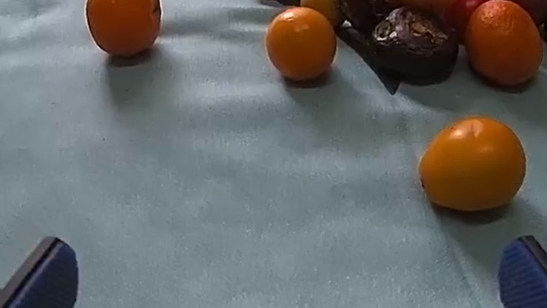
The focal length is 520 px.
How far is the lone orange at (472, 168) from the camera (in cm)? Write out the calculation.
True size ≈ 3.7 cm
Edge pixels: (472, 116), (472, 213)
Size in the image = 213 − 116 = 97 px
Distance = focal length × true size / size in the image = 520 × 3.7 / 97 = 19.8 cm
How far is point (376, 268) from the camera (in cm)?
17.9
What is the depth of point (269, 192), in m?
0.208
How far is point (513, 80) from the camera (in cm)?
24.5
